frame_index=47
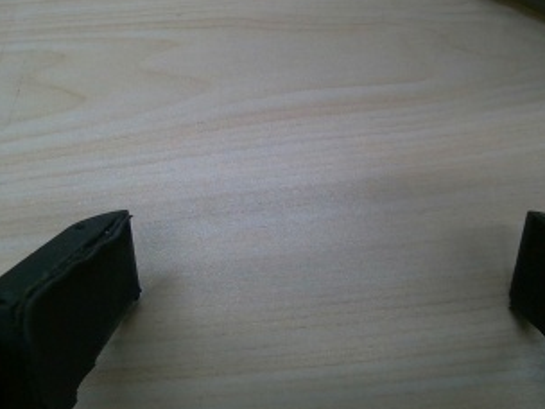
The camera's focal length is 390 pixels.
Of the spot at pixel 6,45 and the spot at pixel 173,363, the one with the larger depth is the spot at pixel 6,45.
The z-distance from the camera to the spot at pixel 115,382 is 9.4 cm.
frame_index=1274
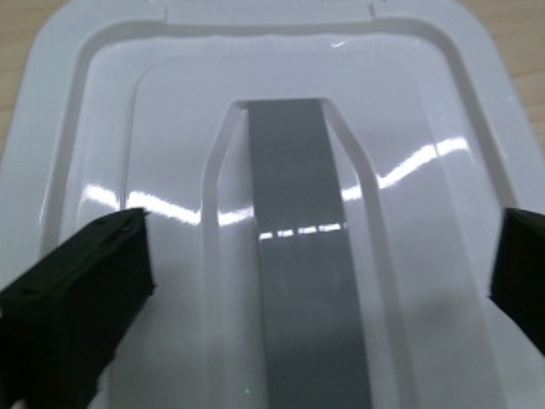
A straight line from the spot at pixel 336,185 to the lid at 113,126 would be 7.7 cm long.
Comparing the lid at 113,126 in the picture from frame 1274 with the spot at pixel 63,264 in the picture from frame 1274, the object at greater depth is the lid at 113,126 in the picture from frame 1274.
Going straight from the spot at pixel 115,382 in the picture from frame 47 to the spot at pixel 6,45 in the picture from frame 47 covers 13.0 cm.
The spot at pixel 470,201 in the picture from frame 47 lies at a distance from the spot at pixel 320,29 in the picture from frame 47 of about 8.1 cm.
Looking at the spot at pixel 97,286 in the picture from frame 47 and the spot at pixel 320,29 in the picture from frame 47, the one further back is the spot at pixel 320,29 in the picture from frame 47.
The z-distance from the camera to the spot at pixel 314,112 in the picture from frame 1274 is 13.2 cm.
